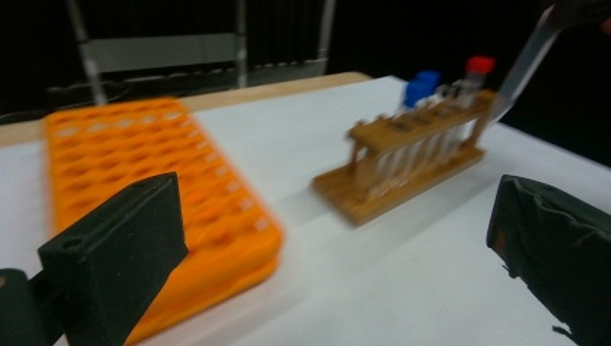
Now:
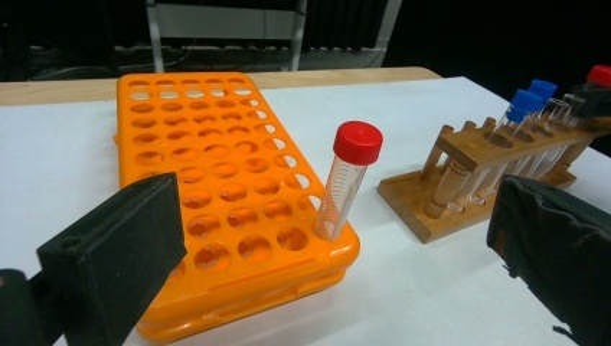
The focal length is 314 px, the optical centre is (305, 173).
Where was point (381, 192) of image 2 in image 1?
[315, 189]
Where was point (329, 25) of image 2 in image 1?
[270, 42]
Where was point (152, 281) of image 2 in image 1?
on the gripper
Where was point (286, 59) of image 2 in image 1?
[233, 80]
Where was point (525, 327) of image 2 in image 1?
[443, 284]
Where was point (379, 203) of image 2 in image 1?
[314, 199]
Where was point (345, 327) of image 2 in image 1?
[284, 312]
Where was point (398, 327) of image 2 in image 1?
[333, 304]
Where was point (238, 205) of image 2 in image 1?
hidden
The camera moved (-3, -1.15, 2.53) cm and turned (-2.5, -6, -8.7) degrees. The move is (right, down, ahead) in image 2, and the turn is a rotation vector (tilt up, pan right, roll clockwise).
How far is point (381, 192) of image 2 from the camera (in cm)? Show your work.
Match in image 1: (315, 189)
Lens distortion: small
Corrected for the turn = (315, 189) rotated by (2.5, 6, 8.7) degrees = (346, 179)
Disparity in x = 346 - 381 = -35 px
Pixels from centre = 346 - 305 = 41 px
Depth = (focal length * move right - pixels from centre * move ahead) / disparity = (314 * (-3) - 41 * 2.53) / (-35) = (-942 - 103.73) / (-35) = -1045.73 / (-35) = 29.9 cm
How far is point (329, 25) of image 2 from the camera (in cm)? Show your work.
Match in image 1: (270, 42)
Lens distortion: small
Corrected for the turn = (270, 42) rotated by (2.5, 6, 8.7) degrees = (324, 25)
Disparity in x = 324 - 329 = -5 px, too small to triangulate
Estimated depth ≈ 228.3 cm
